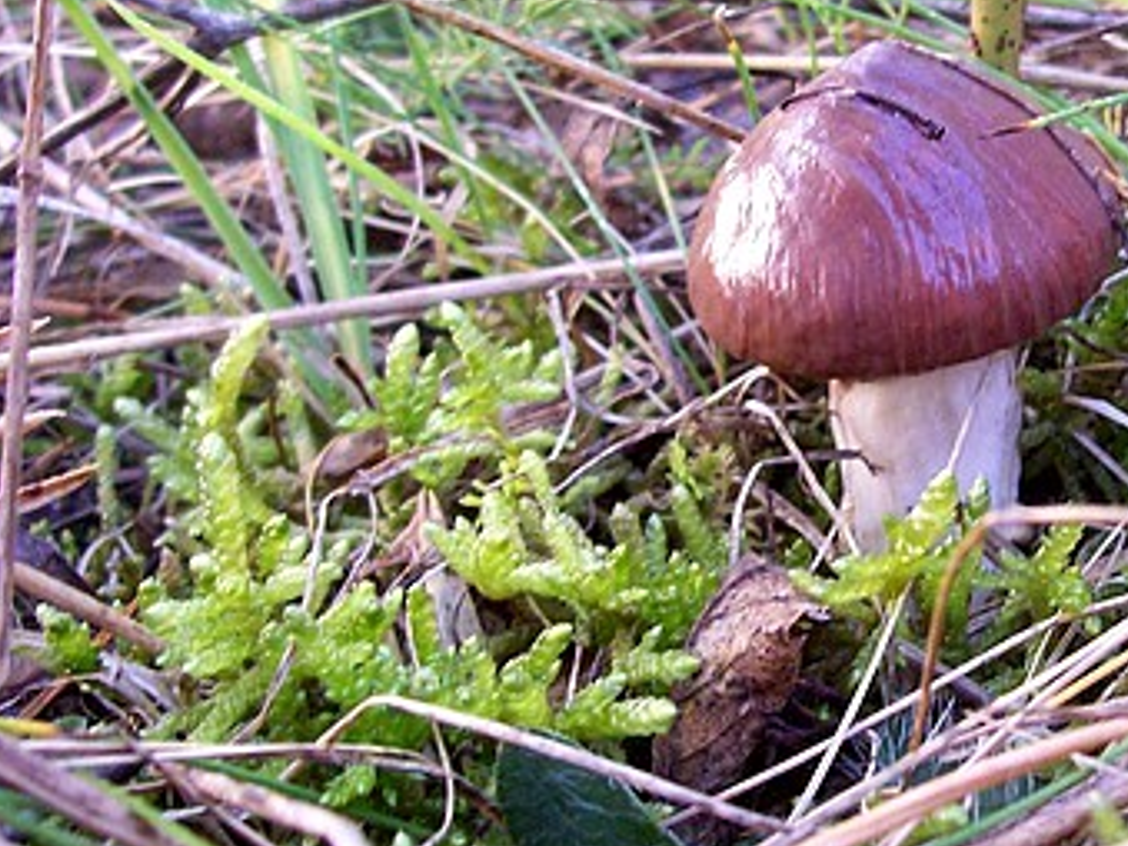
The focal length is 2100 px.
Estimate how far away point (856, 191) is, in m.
0.230
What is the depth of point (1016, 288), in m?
0.229
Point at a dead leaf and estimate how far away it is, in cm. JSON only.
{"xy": [737, 674], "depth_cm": 23.6}
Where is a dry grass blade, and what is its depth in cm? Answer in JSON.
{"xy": [1076, 744], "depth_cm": 20.0}
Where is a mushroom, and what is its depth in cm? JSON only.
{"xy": [906, 261], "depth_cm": 22.7}
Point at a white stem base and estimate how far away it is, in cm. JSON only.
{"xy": [926, 437], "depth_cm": 25.6}
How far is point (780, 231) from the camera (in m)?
0.232
